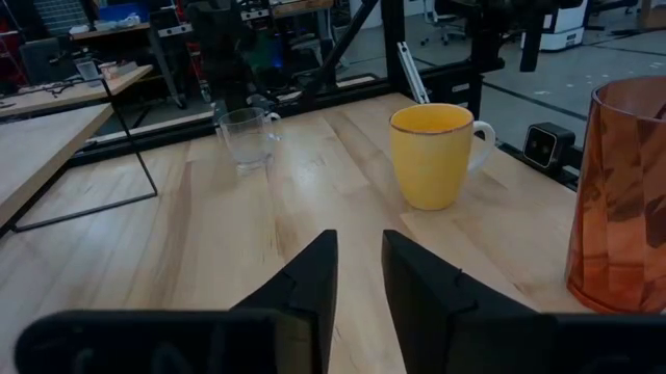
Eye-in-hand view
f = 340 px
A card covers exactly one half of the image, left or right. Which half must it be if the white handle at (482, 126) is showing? Left.
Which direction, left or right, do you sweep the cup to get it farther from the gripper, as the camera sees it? Right.
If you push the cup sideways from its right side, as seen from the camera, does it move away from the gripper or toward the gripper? Toward the gripper.
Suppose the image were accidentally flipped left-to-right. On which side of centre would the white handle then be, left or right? Left.
